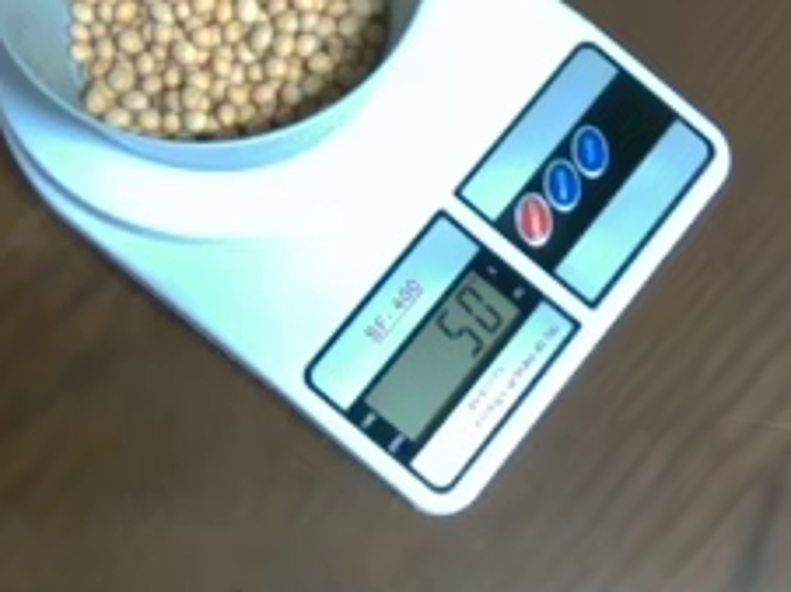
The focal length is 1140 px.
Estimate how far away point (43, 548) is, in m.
0.344
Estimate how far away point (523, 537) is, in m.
0.346
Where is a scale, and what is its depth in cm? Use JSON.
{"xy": [407, 267], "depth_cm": 34.2}
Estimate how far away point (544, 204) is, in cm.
34.9
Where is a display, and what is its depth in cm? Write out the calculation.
Position in the image: (456, 341)
Edges: (389, 419), (499, 287)
Apparent span = √((499 − 389)² + (419 − 287)²) = 172 px
Actual span ≈ 5.2 cm
Distance from the camera = focal length × actual span / apparent span = 1140 × 5.2 / 172 = 34.5 cm
